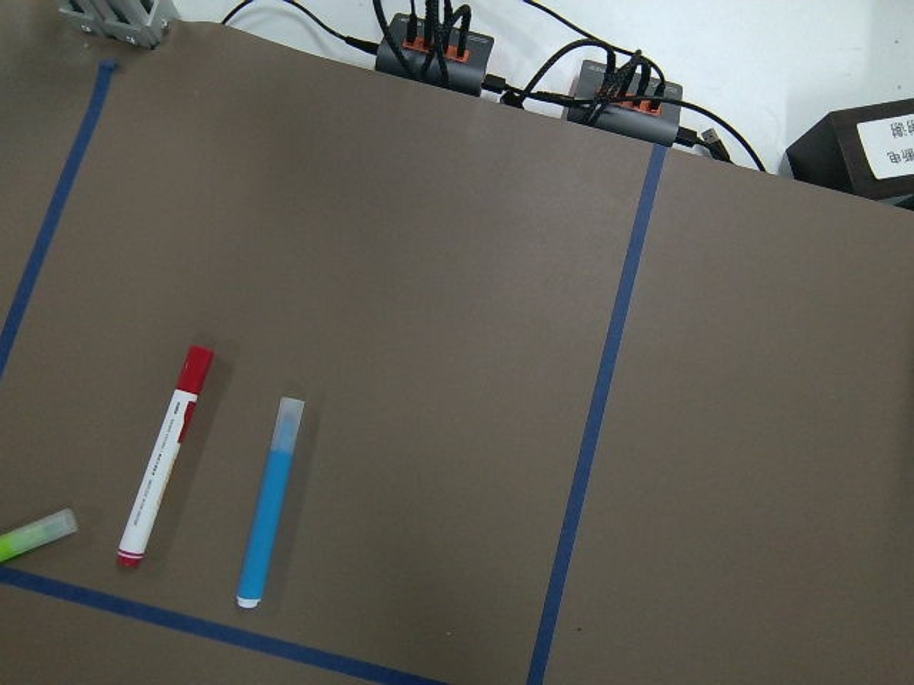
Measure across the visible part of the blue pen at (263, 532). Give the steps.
Actual size ~ 13.2 cm
Opposite edges: (247, 606), (293, 399)
Apparent size = sqrt((293 - 247)**2 + (606 - 399)**2) = 212 px
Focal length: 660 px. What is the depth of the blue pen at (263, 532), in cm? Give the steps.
Distance from the camera = focal length * actual size / apparent size = 660 * 13.2 / 212 = 41.1 cm
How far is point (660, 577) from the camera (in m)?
0.437
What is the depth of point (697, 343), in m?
0.465
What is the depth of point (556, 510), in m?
0.441
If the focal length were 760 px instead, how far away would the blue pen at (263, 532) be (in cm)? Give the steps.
Distance from the camera = focal length * actual size / apparent size = 760 * 13.2 / 212 = 47.3 cm
